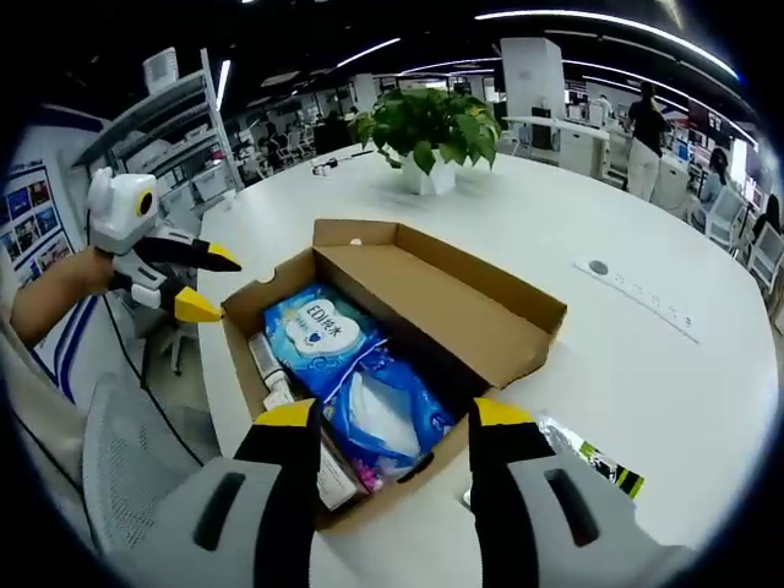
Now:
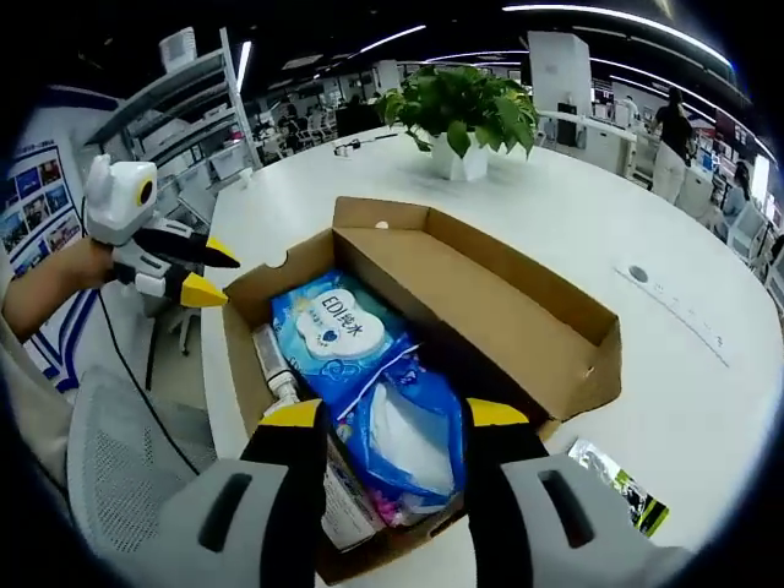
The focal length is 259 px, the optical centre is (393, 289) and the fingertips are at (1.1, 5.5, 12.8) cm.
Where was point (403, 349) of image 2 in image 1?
[374, 343]
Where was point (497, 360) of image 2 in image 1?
[451, 348]
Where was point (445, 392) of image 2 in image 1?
[410, 376]
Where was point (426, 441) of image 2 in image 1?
[396, 414]
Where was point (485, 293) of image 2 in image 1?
[444, 295]
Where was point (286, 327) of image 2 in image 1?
[277, 334]
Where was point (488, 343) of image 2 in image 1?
[443, 335]
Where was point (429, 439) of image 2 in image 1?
[398, 412]
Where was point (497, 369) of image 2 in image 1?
[451, 354]
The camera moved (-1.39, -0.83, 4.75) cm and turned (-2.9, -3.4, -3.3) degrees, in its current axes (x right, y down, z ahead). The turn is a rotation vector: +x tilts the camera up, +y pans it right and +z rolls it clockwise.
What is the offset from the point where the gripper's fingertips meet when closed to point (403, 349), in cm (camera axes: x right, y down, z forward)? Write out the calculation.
In image 1: (374, 343)
Lens distortion: small
Without the rotation = (374, 343) rotated by (2.9, 3.4, 3.3) degrees = (387, 329)
Disparity in y = 329 - 349 = -20 px
Pixels from centre = 329 - 289 = 40 px
Depth = (focal length * move down - pixels from centre * move ahead) / disparity = (259 * (-0.83) - 40 * 4.75) / (-20) = (-214.97 - 190) / (-20) = -404.97 / (-20) = 20.2 cm
Right of the camera = (x - centre x) * depth / focal length = (403 - 393) * 20.2 / 259 = 0.8 cm
Down from the camera = (y - centre y) * depth / focal length = (349 - 289) * 20.2 / 259 = 4.7 cm
From the fingertips = (right, down, depth) - fingertips = (0.8, 4.7, 20.2) - (1.1, 5.5, 12.8) = (-0.3, -0.8, 7.4) cm
Would closing now pinch that exact spot? no
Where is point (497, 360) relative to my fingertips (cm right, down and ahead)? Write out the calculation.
In image 1: (451, 348)
Lens distortion: too large to triangulate
Depth by eye: about 14.3 cm
Right of the camera: about 6.3 cm
Down from the camera: about 4.3 cm
From the fingertips = (right, down, depth) - fingertips = (6.3, 4.3, 14.3) - (1.1, 5.5, 12.8) = (5.2, -1.2, 1.5) cm
Would closing now pinch that exact spot? no
